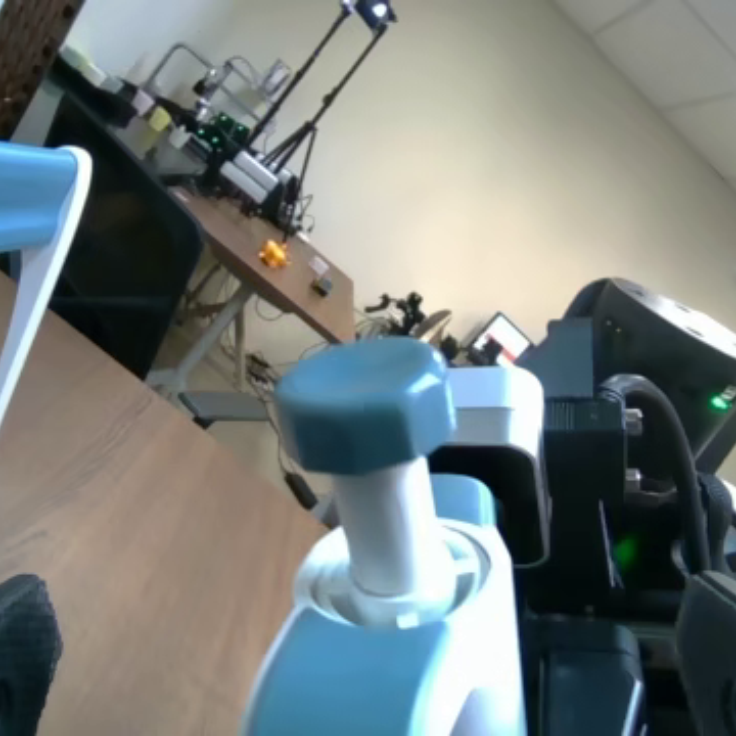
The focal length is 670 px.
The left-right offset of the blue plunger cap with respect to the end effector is 0.2 centimeters to the right.
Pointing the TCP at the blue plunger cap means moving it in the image up.
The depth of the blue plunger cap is 6.5 centimeters.
